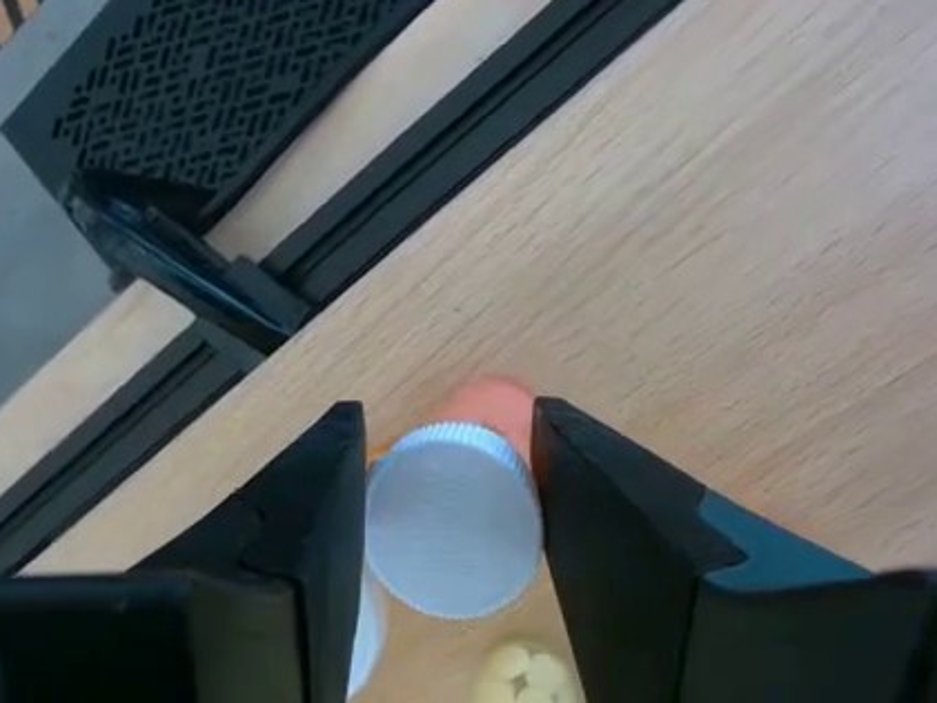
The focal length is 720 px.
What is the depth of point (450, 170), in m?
0.188
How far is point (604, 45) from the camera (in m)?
0.176
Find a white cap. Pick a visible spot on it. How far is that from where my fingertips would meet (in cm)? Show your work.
Where the fingertips would meet: pixel (445, 435), depth ≈ 11.0 cm
White cap: pixel (452, 503), depth ≈ 10.1 cm
Forward = object depth − fingertip depth = 10.1 − 11.0 = -0.9 cm
Right of the fingertips ≈ 0.0 cm
Down from the fingertips ≈ 0.8 cm
Distance = √(forward² + right² + down²) = √((-0.9)² + 0.0² + 0.8²) = 1.2 cm
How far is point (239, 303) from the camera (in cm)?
18.8
